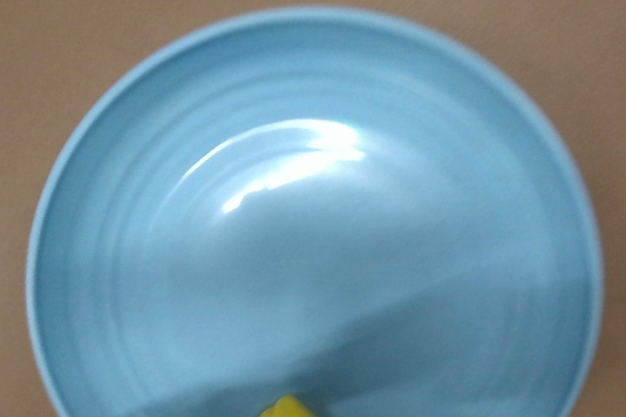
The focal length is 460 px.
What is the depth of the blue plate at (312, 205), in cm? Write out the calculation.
Physical span ≈ 19.4 cm
Opposite edges: (38, 362), (581, 183)
Span in the image = √((581 − 38)² + (362 − 183)²) = 572 px
Distance from the camera = focal length × physical span / span in the image = 460 × 19.4 / 572 = 15.6 cm
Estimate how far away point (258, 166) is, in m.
0.167
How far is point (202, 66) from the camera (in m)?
0.150
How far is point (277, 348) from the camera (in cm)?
17.9
